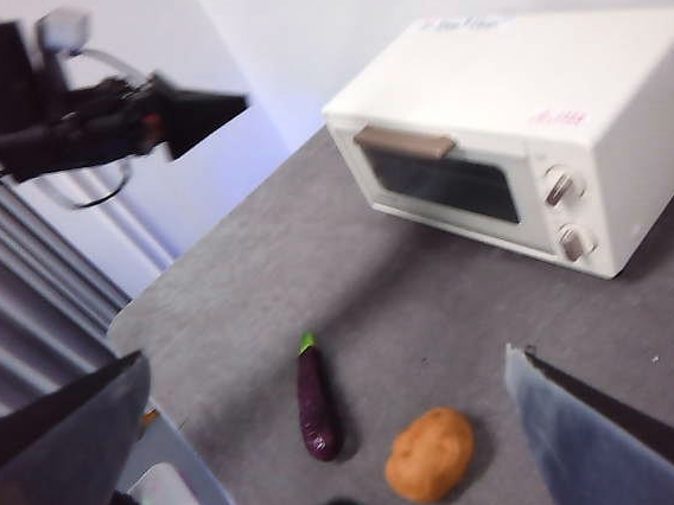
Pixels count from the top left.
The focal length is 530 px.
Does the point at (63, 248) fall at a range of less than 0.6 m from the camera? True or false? False.
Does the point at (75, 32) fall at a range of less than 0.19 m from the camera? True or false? False.
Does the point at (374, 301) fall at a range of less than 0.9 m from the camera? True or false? True.
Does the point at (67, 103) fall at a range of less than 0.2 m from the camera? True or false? False.
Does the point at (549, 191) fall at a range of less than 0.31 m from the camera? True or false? False.
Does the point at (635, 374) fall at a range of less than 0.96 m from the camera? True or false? True.
